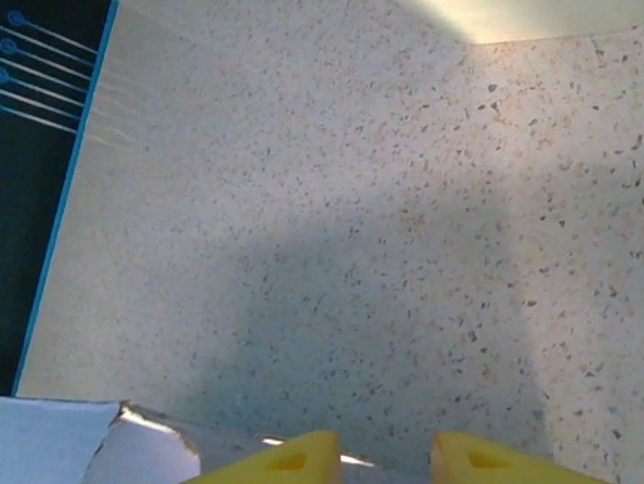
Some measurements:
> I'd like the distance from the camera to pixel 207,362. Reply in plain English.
Along the camera's viewing axis, pixel 207,362 is 37.7cm out.
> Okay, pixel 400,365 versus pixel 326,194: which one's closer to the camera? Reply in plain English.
Comparing pixel 400,365 with pixel 326,194, the nearer to the camera is pixel 400,365.
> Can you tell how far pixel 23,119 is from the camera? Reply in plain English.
Seen from the camera, pixel 23,119 lies at a depth of 75.3cm.
